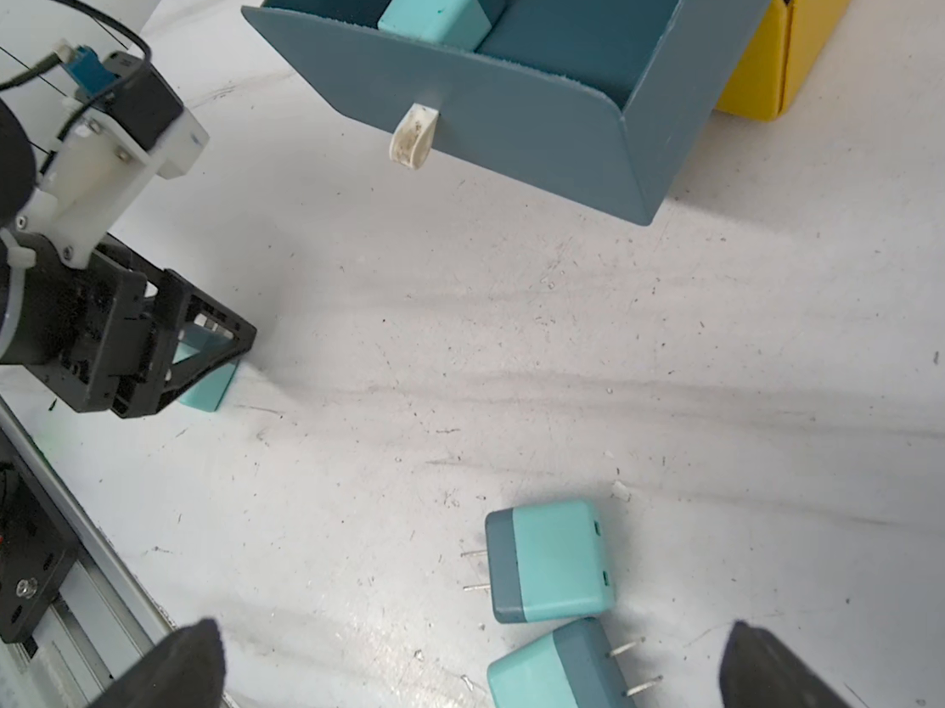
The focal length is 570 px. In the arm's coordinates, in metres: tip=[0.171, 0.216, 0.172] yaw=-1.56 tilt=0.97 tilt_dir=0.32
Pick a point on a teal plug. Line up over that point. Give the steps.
Teal plug: pixel (563, 696)
Spot straight below the gripper: (636, 641)
Gap right in the image ≈ -0.024 m
Gap up in the image ≈ -0.018 m
Image right, in the arm's axes = (cos(yaw), sin(yaw)) = (cos(-1.56), sin(-1.56)) = (0.011, -1.000)
Image up, in the arm's axes = (-sin(yaw), cos(yaw)) = (1.000, 0.011)
Move = gap right · image right + gap up · image up = -0.024 · (0.011, -1.000) + (-0.018) · (1.000, 0.011) = (-0.018, 0.024) m
New position = tip + move = (0.171, 0.216) + (-0.018, 0.024) = (0.153, 0.240) m
Distance to move = √((-0.018)² + 0.024²) = 0.030 m
Lined up before moving (within 0.02 m)? 0.030 ≥ 0.02, so no
